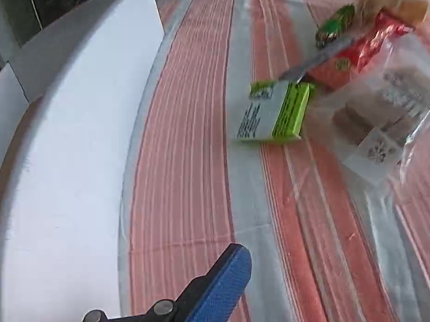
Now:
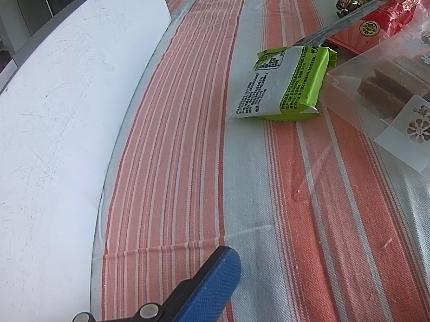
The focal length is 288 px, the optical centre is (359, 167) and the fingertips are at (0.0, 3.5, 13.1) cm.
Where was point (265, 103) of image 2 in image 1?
[260, 130]
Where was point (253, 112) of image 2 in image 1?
[251, 137]
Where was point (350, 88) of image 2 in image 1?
[325, 118]
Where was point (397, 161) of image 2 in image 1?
[359, 178]
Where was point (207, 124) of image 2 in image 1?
[211, 141]
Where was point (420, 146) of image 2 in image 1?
[376, 167]
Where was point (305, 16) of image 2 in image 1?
[288, 43]
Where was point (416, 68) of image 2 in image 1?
[377, 104]
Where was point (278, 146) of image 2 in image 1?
[271, 164]
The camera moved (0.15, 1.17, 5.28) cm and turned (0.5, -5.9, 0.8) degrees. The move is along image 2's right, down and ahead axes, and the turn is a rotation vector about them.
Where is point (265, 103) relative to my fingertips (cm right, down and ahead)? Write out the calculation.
In image 1: (260, 130)
Lens distortion: small
With the camera's turn undone = (260, 130) rotated by (-0.5, 5.9, -0.8) degrees = (292, 135)
Shift in y = 135 - 103 = 32 px
Pixels from centre = 135 - 167 = -32 px
Depth = (focal length · move down - pixels from centre · move ahead) / shift = (288 · 1.17 - (-32) · 5.28) / 32 = (336.96 - (-168.96)) / 32 = 505.92 / 32 = 15.8 cm
Right of the camera ≈ -5.5 cm
Down from the camera ≈ -3.7 cm
Offset = (right, down, depth) - fingertips = (-5.5, -3.7, 15.8) - (0.0, 3.5, 13.1) = (-5.5, -7.2, 2.7) cm
If I closed now, would that point be between the fingertips? no
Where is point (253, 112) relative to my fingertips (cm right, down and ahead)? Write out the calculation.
In image 1: (251, 137)
Lens distortion: small
With the camera's turn undone = (251, 137) rotated by (-0.5, 5.9, -0.8) degrees = (283, 142)
Shift in x = 283 - 253 = 30 px
Pixels from centre = 283 - 359 = -76 px
Depth = (focal length · move right - pixels from centre · move ahead) / shift = (288 · 0.15 - (-76) · 5.28) / 30 = (43.2 - (-401.28)) / 30 = 444.48 / 30 = 14.8 cm
Right of the camera ≈ -5.8 cm
Down from the camera ≈ -3.0 cm
Offset = (right, down, depth) - fingertips = (-5.8, -3.0, 14.8) - (0.0, 3.5, 13.1) = (-5.8, -6.5, 1.7) cm
If I closed now, would that point be between the fingertips? no
